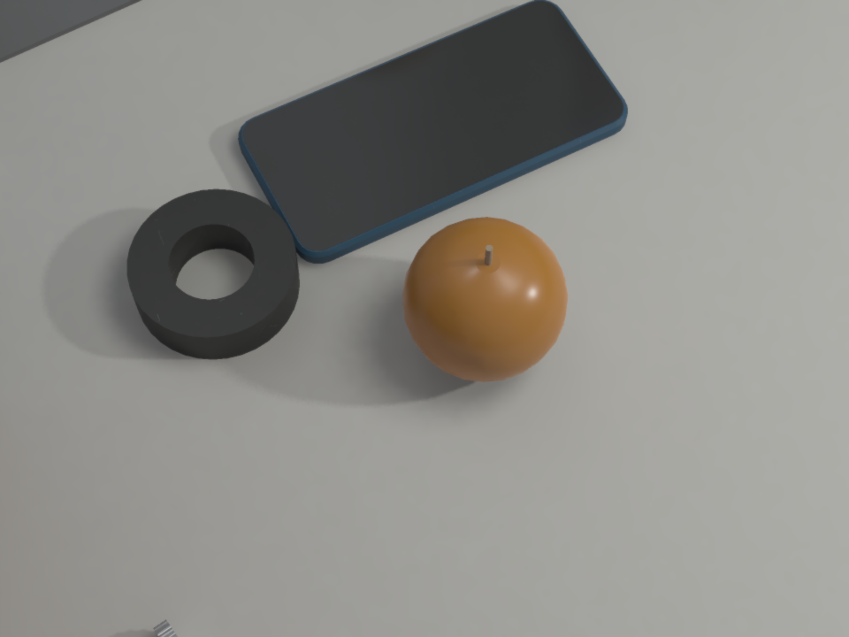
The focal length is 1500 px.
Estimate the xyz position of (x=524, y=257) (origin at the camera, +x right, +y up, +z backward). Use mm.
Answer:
(35, 21, -523)

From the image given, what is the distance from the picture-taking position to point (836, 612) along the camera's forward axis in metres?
0.521

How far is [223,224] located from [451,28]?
0.456 ft

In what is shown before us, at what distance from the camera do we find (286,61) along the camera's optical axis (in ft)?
2.050

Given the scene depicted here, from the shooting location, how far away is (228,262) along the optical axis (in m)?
0.582

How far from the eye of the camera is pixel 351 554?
53.0cm

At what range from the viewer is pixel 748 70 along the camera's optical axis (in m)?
0.624

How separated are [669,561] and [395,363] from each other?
0.405ft

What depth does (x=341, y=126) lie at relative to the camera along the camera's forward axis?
60.1cm

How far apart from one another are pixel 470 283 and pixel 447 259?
13 mm

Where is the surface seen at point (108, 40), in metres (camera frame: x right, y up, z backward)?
(-0.132, 0.116, -0.629)

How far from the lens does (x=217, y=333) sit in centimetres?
54.7

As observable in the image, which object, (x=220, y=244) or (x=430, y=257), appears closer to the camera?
(x=430, y=257)

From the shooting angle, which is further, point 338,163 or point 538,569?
point 338,163

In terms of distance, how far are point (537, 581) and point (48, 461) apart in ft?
0.594

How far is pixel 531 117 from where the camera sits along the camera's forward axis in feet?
1.978

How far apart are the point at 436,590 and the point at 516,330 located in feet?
0.311

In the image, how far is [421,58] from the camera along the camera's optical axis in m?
0.616

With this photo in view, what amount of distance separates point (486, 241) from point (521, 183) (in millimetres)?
80

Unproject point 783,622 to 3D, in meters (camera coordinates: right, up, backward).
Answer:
(0.124, -0.105, -0.519)
